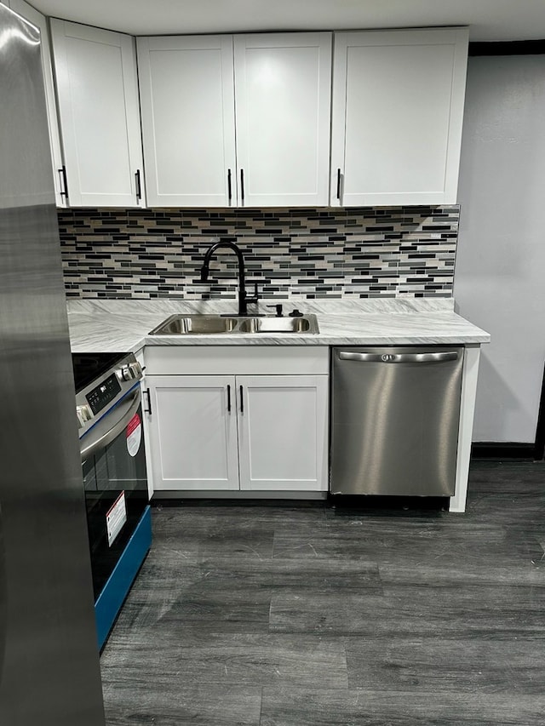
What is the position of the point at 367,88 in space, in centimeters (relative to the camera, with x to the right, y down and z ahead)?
(43, -126, 258)

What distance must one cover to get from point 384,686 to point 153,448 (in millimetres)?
1457

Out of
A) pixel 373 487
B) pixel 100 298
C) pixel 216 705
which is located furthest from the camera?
pixel 100 298

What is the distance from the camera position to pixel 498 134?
9.57 ft

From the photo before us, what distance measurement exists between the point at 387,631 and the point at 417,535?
2.16 feet

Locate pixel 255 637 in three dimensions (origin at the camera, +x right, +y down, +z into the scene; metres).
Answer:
(-0.06, 0.94, 1.93)

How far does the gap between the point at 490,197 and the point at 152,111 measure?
1.78 m

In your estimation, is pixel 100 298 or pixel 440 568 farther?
pixel 100 298

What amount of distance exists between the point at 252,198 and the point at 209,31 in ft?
2.45

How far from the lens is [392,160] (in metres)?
2.65

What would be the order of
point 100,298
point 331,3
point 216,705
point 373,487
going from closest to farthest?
point 216,705 → point 331,3 → point 373,487 → point 100,298

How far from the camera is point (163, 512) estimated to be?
9.04ft

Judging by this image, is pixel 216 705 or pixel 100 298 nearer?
pixel 216 705

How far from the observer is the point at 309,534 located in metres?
2.55

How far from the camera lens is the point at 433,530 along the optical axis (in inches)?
102

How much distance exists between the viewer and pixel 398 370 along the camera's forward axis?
254 centimetres

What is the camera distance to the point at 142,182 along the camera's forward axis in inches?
107

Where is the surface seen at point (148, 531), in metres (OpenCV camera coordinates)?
(-0.52, 0.70, 2.36)

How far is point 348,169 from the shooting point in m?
2.66

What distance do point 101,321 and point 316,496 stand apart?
1.44 metres

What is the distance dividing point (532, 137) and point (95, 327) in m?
2.43

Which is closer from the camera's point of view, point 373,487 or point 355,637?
point 355,637

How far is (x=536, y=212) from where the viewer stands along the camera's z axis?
300 centimetres
